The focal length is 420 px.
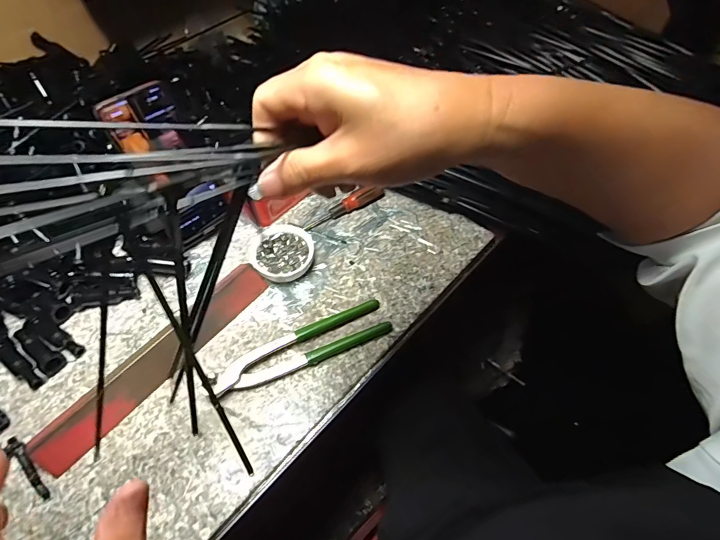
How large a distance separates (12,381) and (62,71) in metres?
0.42

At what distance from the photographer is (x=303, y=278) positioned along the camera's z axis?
1.648 feet

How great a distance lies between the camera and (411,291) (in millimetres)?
495

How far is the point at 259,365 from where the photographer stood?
1.439 ft

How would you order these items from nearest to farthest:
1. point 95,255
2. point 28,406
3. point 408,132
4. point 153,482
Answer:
point 408,132 < point 153,482 < point 28,406 < point 95,255

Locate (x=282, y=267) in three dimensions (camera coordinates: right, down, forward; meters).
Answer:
(-0.091, -0.003, 0.493)

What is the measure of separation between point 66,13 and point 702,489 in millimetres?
804

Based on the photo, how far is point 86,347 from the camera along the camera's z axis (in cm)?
44.9

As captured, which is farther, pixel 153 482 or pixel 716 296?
pixel 153 482

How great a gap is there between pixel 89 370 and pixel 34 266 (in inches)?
5.64

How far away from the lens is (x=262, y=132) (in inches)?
9.03

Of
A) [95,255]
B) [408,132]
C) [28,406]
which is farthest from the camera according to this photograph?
[95,255]

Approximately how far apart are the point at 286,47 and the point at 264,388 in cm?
47.3

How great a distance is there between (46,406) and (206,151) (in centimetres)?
36.1

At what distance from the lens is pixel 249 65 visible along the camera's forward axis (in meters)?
0.61

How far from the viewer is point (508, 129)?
0.20 metres

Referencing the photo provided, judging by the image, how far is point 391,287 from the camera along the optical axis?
1.631 feet

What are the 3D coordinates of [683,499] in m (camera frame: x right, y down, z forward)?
(0.160, 0.114, 0.208)

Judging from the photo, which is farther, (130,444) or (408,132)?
(130,444)

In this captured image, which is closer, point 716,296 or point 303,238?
point 716,296

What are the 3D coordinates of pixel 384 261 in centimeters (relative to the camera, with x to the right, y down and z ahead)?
(3.1, -1.0, 51.9)

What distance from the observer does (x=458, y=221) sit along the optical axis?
0.56m

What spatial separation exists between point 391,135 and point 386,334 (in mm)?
300
